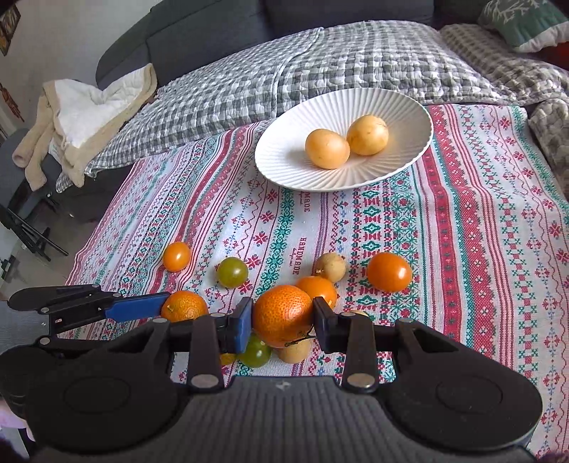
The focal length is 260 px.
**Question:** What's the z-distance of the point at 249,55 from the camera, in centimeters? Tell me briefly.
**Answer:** Roughly 63.0 centimeters from the viewpoint.

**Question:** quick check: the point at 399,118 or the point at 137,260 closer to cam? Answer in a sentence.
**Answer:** I'd say the point at 399,118.

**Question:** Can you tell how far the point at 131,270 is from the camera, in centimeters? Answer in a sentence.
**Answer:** I'd say 32.7 centimeters.

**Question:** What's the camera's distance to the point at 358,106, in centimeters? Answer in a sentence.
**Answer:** It's roughly 31.3 centimeters from the lens.

